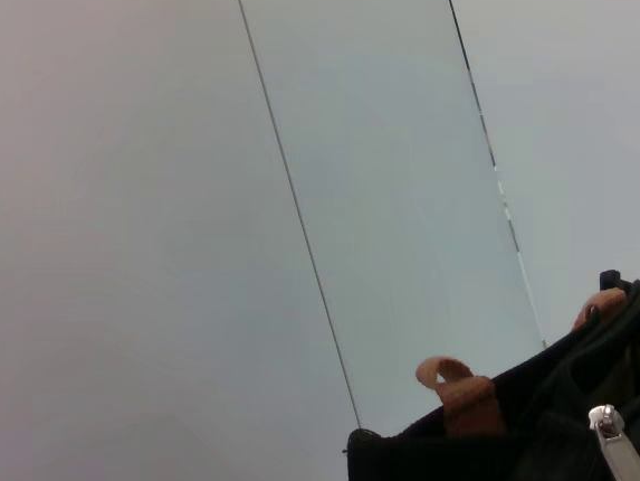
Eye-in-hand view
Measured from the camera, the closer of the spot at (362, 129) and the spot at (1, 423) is the spot at (1, 423).
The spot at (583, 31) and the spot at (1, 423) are 759 mm apart.
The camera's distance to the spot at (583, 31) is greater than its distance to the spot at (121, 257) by 352 mm.
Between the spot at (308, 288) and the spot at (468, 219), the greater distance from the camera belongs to the spot at (468, 219).
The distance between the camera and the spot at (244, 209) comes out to 584 mm.
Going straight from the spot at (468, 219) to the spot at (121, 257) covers 513 mm.
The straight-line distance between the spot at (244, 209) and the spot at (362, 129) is 208 mm.
